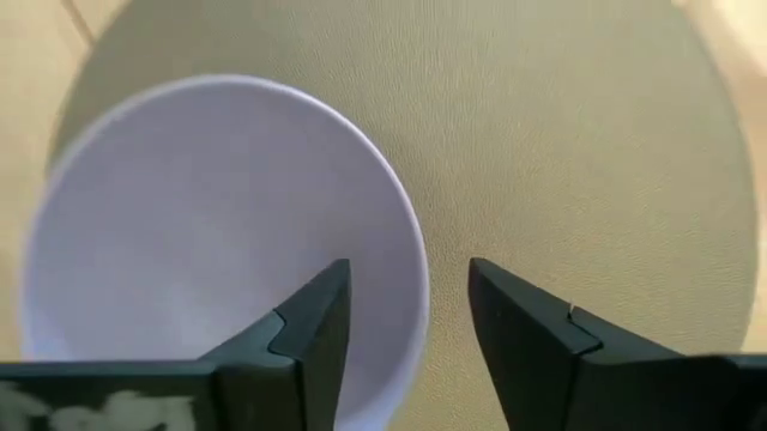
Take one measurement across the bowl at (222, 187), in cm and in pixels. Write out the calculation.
Real size: about 14.3 cm
Opposite edges: (45, 196), (427, 283)
Apparent size = sqrt((427 - 45)^2 + (283 - 196)^2) = 392 px
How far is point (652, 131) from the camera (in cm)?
19.7
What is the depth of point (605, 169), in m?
0.198
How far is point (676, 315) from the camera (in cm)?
19.1
